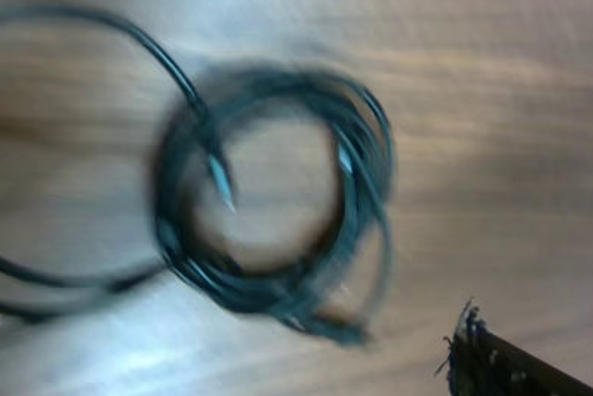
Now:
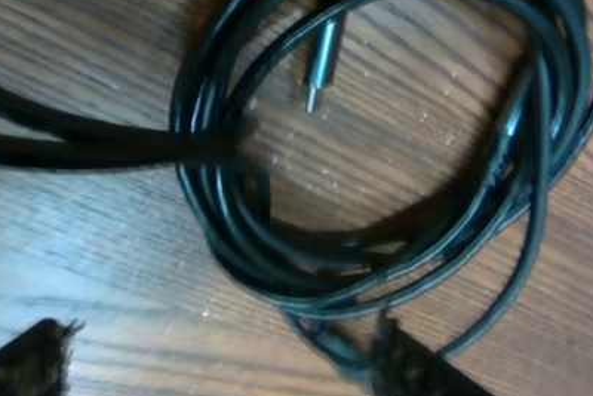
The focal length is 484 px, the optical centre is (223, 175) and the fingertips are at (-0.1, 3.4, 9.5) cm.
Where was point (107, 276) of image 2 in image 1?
[165, 343]
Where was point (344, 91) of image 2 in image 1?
[248, 186]
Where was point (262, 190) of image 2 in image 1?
[227, 256]
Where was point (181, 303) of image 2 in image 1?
[214, 340]
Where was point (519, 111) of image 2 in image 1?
[347, 159]
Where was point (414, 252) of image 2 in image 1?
[324, 254]
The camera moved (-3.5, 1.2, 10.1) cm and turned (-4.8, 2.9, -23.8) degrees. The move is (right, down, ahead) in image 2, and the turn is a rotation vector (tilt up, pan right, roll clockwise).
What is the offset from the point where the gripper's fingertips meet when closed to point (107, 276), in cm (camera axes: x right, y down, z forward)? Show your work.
Same point in image 1: (165, 343)
Lens distortion: small
With the camera's turn undone = (165, 343) rotated by (4.8, -2.9, 23.8) degrees = (88, 260)
Shift in x = 88 - 107 = -19 px
Pixels from centre = 88 - 223 = -135 px
Depth = (focal length * move right - pixels from centre * move ahead) / shift = (484 * (-3.5) - (-135) * 10.1) / (-19) = (-1694 - (-1363.5)) / (-19) = -330.5 / (-19) = 17.4 cm
Right of the camera = (x - centre x) * depth / focal length = (107 - 223) * 17.4 / 484 = -4.2 cm
Down from the camera = (y - centre y) * depth / focal length = (276 - 175) * 17.4 / 484 = 3.6 cm
From the fingertips = (right, down, depth) - fingertips = (-4.2, 3.6, 17.4) - (-0.1, 3.4, 9.5) = (-4.1, 0.2, 7.9) cm
Is that point where the fingertips would close? no
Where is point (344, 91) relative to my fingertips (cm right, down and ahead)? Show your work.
Same point in image 1: (248, 186)
Lens distortion: small
With the camera's turn undone = (248, 186) rotated by (4.8, -2.9, 23.8) degrees = (226, 151)
Shift in x = 226 - 344 = -118 px
Pixels from centre = 226 - 223 = 3 px
Depth = (focal length * move right - pixels from centre * move ahead) / shift = (484 * (-3.5) - 3 * 10.1) / (-118) = (-1694 - 30.3) / (-118) = -1724.3 / (-118) = 14.6 cm
Right of the camera = (x - centre x) * depth / focal length = (344 - 223) * 14.6 / 484 = 3.6 cm
Down from the camera = (y - centre y) * depth / focal length = (91 - 175) * 14.6 / 484 = -2.5 cm
From the fingertips = (right, down, depth) - fingertips = (3.6, -2.5, 14.6) - (-0.1, 3.4, 9.5) = (3.7, -5.9, 5.1) cm
Is that point where the fingertips would close? no
